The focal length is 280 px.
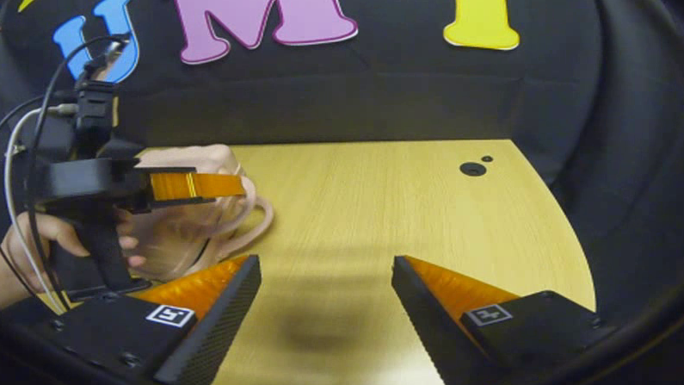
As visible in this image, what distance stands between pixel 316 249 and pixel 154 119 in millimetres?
560

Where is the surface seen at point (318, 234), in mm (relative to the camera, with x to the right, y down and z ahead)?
(-35, 75, 420)

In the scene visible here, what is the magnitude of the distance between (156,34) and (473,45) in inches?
25.24

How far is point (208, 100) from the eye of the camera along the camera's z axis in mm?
521

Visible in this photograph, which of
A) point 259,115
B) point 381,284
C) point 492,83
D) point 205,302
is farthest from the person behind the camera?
point 259,115

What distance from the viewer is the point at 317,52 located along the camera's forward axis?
17.11 inches

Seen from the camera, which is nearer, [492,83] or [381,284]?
[381,284]

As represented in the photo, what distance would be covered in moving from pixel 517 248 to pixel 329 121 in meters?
0.457

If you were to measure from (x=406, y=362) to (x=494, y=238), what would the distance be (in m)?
0.240

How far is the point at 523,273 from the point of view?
0.310m

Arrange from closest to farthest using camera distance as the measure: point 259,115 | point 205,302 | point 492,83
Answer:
1. point 205,302
2. point 492,83
3. point 259,115

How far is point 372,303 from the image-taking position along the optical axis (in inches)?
12.54

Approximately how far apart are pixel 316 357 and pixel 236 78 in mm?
552

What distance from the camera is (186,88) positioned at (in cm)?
49.0

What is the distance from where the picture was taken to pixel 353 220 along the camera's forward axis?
0.438m

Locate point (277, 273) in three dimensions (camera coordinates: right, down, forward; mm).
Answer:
(-87, 131, 364)

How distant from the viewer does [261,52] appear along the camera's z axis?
431mm

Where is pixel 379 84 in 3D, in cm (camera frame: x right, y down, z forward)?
(7.7, -23.2, 48.7)

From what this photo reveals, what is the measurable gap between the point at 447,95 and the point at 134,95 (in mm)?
731

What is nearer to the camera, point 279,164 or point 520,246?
point 520,246

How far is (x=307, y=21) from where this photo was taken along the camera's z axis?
1.262ft

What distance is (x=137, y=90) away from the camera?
1.585 ft

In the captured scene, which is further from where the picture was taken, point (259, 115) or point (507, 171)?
point (259, 115)
